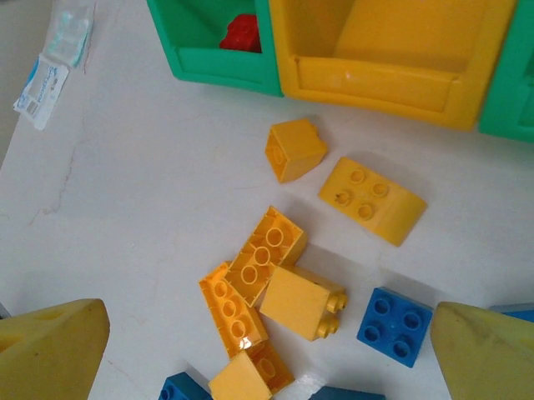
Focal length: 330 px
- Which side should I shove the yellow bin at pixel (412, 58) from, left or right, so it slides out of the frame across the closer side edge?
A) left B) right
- A
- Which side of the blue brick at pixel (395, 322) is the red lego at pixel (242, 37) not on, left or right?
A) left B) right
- B
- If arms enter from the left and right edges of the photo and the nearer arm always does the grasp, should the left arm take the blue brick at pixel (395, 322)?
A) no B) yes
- A
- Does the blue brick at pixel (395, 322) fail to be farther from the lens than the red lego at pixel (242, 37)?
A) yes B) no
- A
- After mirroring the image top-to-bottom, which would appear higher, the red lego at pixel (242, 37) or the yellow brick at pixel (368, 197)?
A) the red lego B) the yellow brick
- B
